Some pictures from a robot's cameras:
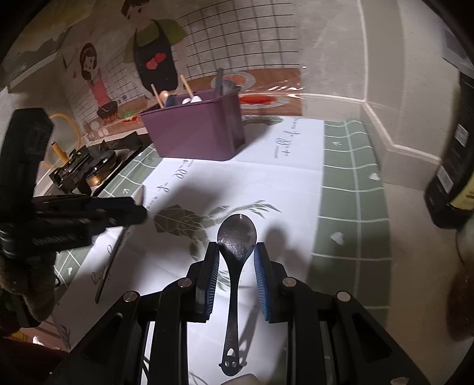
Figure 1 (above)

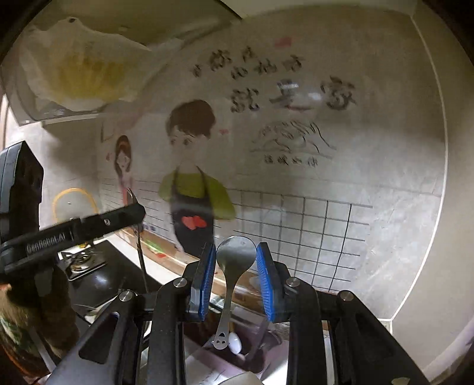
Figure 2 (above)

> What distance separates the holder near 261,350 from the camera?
It's roughly 22.3 cm from the lens.
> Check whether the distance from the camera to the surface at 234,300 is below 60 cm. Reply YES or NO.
YES.
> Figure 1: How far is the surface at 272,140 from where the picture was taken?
It's about 31.1 cm away.
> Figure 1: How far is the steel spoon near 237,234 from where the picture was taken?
The depth is 12.9 cm.
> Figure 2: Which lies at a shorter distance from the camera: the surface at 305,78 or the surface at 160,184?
It's the surface at 305,78.
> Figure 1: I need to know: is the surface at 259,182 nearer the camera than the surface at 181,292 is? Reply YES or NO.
NO.
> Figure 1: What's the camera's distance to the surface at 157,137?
Estimated at 31.3 cm.
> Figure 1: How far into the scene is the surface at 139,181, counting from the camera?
31.3 cm from the camera.
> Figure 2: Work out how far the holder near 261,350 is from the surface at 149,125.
Somewhere around 60.2 cm.
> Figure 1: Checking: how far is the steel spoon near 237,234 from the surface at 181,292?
Straight line: 6.7 cm.
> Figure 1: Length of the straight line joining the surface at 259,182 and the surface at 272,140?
Roughly 11.2 cm in a straight line.
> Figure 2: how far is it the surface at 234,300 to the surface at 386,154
Best guess: 46.8 cm.
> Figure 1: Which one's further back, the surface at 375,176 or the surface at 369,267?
the surface at 375,176
